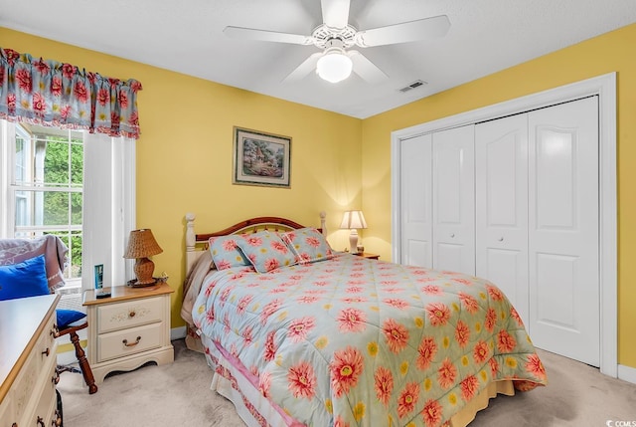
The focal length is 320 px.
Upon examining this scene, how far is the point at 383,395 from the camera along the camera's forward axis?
51.3 inches

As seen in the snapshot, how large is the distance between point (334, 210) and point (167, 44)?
8.33 feet

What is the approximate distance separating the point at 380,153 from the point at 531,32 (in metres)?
2.11

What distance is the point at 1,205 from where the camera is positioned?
2.30 metres

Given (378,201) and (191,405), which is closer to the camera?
(191,405)

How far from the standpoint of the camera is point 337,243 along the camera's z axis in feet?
13.9

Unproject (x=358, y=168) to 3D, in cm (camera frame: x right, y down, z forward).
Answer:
(56, -62, 447)

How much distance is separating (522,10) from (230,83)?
252 centimetres

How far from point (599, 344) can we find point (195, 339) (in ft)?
10.6

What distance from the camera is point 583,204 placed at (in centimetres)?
257

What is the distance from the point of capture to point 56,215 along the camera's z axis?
257cm

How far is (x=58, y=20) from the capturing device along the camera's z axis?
7.32ft

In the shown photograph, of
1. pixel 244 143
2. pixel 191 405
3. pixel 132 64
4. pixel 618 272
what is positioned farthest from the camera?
pixel 244 143

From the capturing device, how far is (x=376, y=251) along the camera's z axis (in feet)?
14.1

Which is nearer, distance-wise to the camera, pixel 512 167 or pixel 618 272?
pixel 618 272

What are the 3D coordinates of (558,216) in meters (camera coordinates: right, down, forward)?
(2.04, 0.03, 2.71)

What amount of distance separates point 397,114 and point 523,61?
1.45 metres

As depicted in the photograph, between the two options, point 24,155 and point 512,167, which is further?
point 512,167

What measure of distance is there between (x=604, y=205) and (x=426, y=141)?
1788mm

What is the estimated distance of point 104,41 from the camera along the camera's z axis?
2.49 metres

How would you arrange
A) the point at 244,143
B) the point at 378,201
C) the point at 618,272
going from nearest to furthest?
the point at 618,272, the point at 244,143, the point at 378,201

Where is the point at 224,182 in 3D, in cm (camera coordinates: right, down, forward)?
(-97, -32, 331)

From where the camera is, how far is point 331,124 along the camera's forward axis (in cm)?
418
